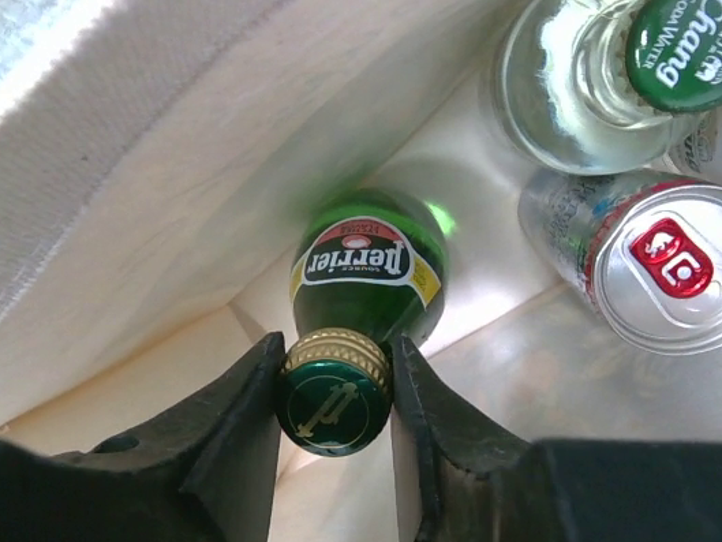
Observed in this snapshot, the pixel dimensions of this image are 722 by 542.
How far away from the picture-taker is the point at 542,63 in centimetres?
15.6

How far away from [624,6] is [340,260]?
105mm

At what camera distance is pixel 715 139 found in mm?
201

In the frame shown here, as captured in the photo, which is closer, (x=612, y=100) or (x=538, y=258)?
(x=612, y=100)

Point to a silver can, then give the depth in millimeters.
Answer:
(680, 261), 154 millimeters

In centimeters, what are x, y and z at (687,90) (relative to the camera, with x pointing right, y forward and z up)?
(6.7, 11.1, 3.7)

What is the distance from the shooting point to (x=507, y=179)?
11.01 inches

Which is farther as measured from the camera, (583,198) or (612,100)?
(583,198)

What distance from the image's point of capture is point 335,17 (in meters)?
0.089

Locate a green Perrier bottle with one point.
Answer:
[366,272]

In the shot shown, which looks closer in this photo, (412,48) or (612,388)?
(412,48)

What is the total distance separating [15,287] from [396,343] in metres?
0.086

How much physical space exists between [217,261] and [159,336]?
6.1 cm

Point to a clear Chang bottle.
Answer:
(591, 77)

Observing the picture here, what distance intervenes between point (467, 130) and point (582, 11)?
12.9 centimetres

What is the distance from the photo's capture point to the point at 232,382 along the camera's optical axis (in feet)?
0.337

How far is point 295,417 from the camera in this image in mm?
87

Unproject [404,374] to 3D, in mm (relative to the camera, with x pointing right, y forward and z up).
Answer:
(9, 113, -22)

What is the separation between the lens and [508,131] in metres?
0.185

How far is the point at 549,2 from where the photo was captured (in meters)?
0.157
